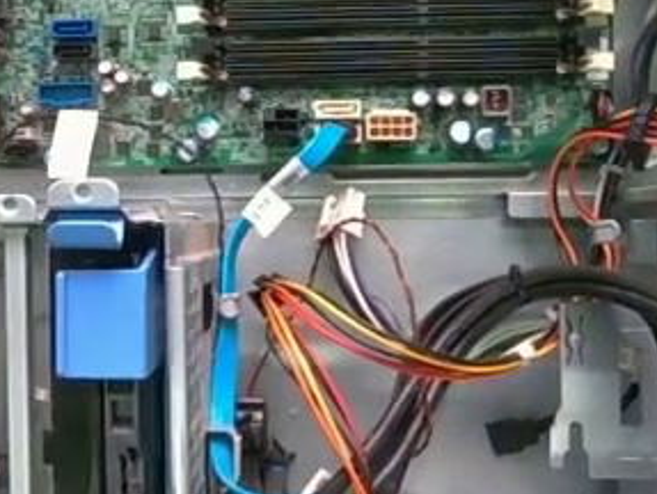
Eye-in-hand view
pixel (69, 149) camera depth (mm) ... 291
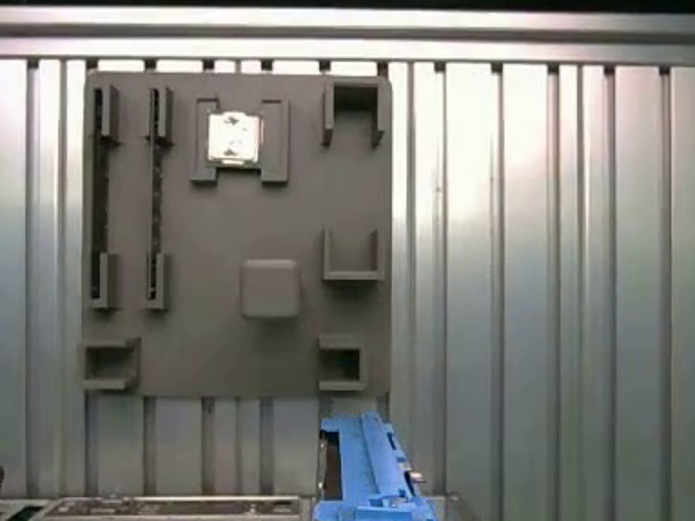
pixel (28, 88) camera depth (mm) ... 492
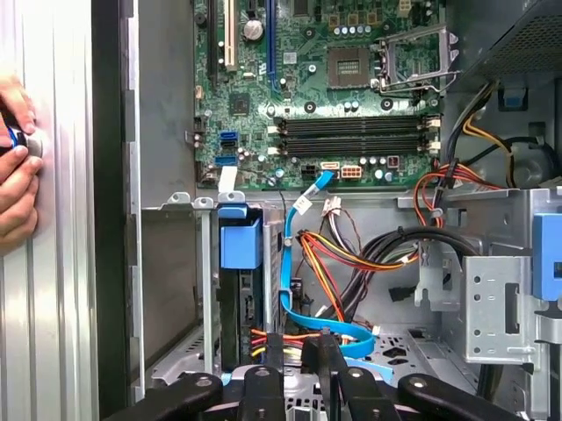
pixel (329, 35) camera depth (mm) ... 344
